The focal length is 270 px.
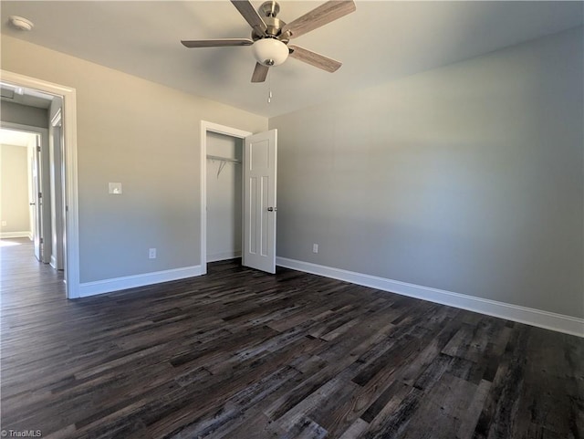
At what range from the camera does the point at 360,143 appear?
11.6 ft

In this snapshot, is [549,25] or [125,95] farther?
[125,95]

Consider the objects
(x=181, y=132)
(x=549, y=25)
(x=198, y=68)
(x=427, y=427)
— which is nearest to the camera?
(x=427, y=427)

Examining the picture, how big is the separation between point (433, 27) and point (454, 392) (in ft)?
8.87

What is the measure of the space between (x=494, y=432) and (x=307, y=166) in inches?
139

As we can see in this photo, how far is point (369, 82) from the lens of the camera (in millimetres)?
3248

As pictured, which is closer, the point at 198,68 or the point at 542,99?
the point at 542,99

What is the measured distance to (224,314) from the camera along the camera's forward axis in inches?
101

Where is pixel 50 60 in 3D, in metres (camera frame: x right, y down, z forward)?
(-2.37, -1.56, 2.61)

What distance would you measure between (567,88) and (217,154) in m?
4.54

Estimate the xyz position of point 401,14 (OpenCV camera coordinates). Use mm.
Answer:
(843, -1588, 2055)

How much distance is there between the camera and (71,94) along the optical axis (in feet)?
9.02

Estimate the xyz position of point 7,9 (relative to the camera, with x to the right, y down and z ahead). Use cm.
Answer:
(-219, -162, 205)

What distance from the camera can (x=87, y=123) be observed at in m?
2.88

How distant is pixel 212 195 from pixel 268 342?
11.2 feet

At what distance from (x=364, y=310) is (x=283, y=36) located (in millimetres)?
2507

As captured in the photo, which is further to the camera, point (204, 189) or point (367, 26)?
point (204, 189)

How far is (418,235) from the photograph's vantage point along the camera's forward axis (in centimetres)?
306

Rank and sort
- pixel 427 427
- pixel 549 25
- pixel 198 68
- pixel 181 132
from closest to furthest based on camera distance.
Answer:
pixel 427 427, pixel 549 25, pixel 198 68, pixel 181 132

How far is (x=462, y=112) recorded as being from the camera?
8.99 feet

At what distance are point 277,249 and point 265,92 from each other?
2497 mm

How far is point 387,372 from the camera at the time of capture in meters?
1.70

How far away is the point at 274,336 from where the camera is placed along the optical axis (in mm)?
2145
